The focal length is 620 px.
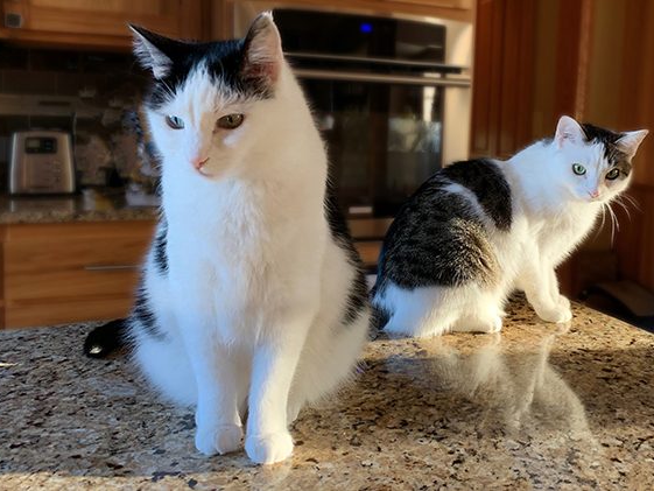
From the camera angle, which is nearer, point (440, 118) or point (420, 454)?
point (420, 454)

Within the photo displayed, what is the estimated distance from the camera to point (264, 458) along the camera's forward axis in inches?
26.2

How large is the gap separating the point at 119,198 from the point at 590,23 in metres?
2.15

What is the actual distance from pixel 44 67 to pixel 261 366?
2218 millimetres

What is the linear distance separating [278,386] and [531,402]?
330 millimetres

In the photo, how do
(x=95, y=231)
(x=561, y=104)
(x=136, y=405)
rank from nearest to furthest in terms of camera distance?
(x=136, y=405), (x=95, y=231), (x=561, y=104)

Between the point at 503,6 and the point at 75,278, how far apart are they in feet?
7.58

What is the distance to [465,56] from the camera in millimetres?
2368

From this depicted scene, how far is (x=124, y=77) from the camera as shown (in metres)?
2.59

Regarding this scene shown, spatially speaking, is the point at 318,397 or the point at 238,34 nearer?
the point at 318,397

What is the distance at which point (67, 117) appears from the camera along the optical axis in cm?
254

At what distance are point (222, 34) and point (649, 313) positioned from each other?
2.12 meters

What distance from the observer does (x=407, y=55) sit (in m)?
2.28

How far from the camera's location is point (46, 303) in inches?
79.7

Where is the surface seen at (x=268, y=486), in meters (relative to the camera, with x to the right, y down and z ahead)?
(-0.06, 0.24, 0.61)

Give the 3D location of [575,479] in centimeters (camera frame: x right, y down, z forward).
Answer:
(25, 23, 62)

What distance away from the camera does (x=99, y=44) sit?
2.24 m

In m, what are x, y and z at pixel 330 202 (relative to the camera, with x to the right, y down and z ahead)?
(0.01, -0.06, 0.91)

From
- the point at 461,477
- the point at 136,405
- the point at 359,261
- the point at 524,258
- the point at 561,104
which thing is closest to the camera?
the point at 461,477

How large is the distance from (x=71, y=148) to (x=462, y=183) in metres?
1.75

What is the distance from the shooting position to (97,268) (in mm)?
2041

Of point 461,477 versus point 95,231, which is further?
point 95,231

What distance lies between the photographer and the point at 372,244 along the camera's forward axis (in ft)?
7.53
